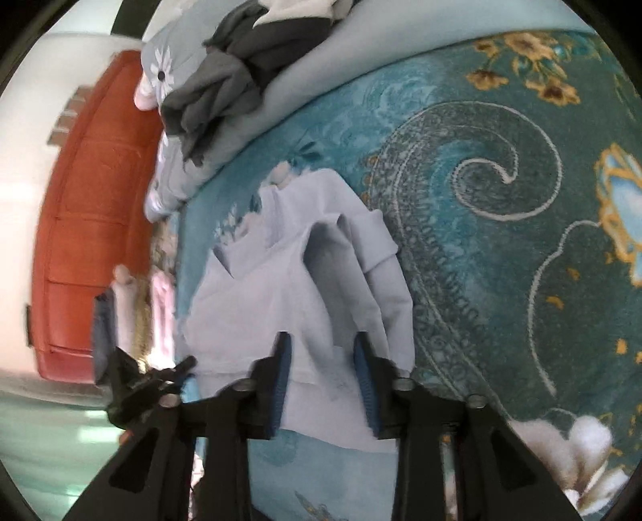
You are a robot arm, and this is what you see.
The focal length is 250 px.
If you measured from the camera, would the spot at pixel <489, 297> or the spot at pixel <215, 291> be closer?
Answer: The spot at pixel <489, 297>.
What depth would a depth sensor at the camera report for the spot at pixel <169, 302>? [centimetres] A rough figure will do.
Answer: Around 52 centimetres.
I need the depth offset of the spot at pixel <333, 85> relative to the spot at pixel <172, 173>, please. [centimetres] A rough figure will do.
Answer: Around -26 centimetres.
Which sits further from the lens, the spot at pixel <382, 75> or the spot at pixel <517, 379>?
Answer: The spot at pixel <382, 75>.
